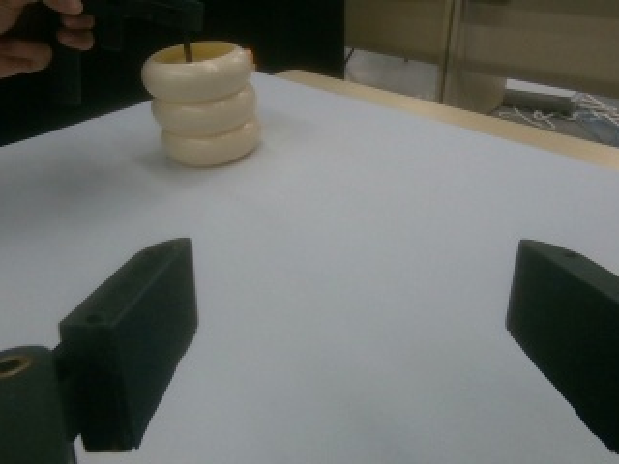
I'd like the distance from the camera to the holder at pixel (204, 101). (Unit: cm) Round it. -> 38 cm, roughly.
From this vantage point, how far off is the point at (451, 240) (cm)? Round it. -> Around 31 cm.
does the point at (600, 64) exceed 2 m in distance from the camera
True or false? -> False
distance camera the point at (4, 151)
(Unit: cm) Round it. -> 47 cm, roughly.
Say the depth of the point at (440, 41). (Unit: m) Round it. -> Looks like 1.63 m.
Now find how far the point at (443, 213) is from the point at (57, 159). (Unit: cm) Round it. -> Estimated: 40 cm.
